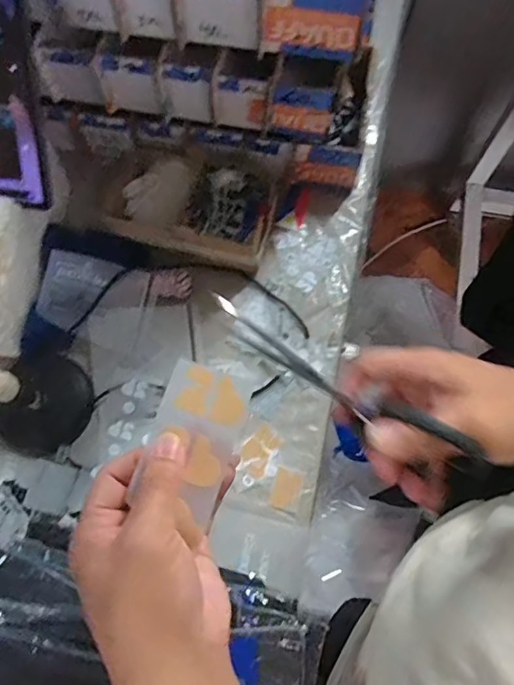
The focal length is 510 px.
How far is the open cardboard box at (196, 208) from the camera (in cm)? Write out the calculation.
Endpoints: (109, 182), (274, 217)
Physical span ≈ 19.8 cm
Span in pixels = sqrt((274 - 109)^2 + (217 - 182)^2) = 169 px
Depth = focal length * physical span / span in pixels = 510 * 19.8 / 169 = 59.8 cm
